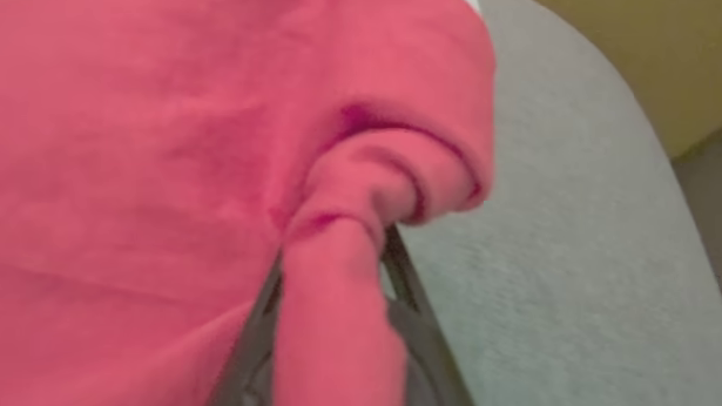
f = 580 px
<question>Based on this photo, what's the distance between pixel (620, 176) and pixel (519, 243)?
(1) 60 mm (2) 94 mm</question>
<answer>2</answer>
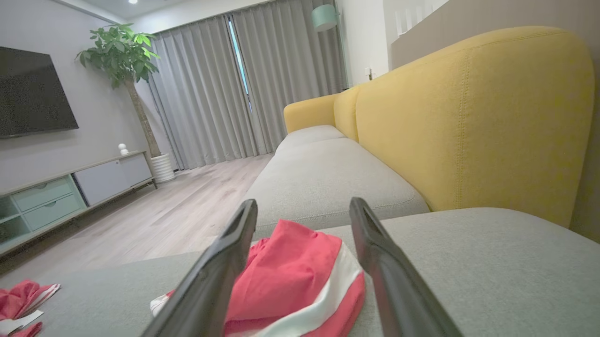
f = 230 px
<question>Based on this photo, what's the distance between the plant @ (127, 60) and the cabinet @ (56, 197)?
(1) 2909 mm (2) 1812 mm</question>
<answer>2</answer>
